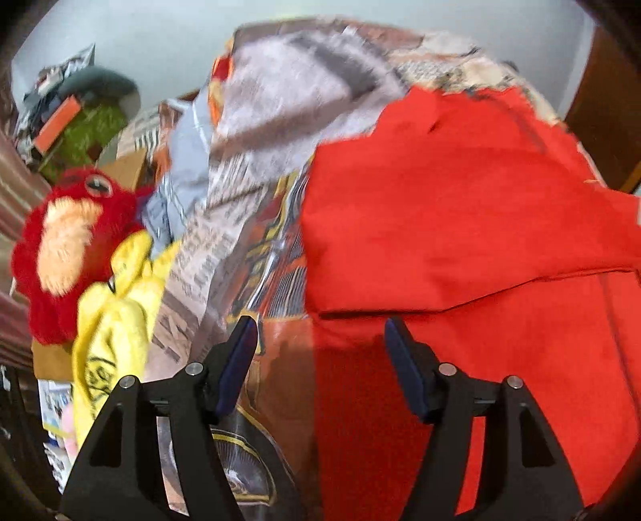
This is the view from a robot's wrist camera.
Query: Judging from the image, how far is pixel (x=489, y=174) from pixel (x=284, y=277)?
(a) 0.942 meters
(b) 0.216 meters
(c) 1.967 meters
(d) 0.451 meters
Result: b
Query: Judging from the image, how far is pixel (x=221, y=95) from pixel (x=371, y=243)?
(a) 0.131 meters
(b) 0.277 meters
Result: b
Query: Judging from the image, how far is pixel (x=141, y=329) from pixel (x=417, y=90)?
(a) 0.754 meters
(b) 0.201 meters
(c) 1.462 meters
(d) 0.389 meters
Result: d
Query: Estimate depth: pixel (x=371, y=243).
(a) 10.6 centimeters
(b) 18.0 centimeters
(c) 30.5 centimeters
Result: b
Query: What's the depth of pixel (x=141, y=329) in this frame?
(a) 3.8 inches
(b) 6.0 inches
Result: b
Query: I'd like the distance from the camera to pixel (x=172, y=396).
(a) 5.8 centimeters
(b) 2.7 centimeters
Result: a
